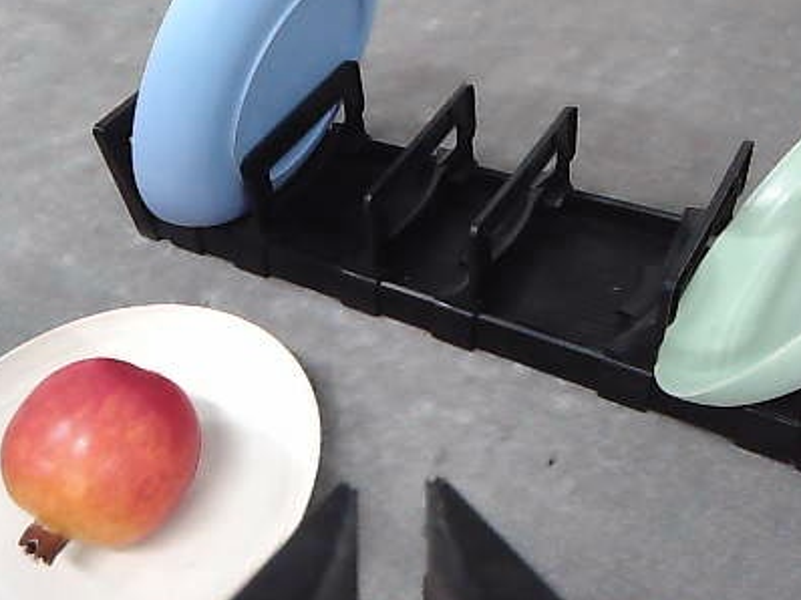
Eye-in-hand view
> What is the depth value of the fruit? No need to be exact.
36 cm
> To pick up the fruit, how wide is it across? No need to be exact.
8 cm
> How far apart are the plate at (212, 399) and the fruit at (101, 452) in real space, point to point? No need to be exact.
9 cm
